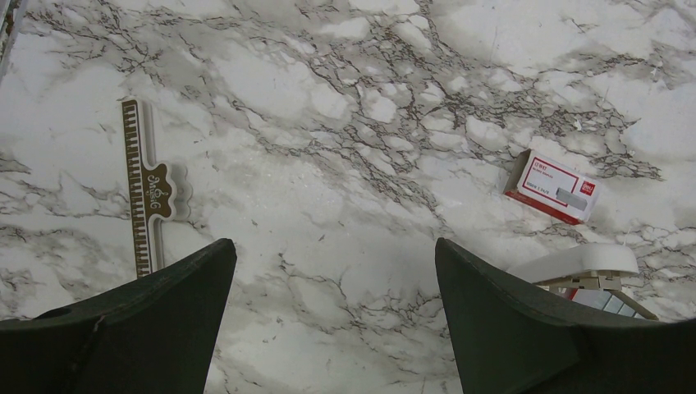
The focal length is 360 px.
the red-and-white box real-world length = 72 mm.
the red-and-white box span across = 40 mm.
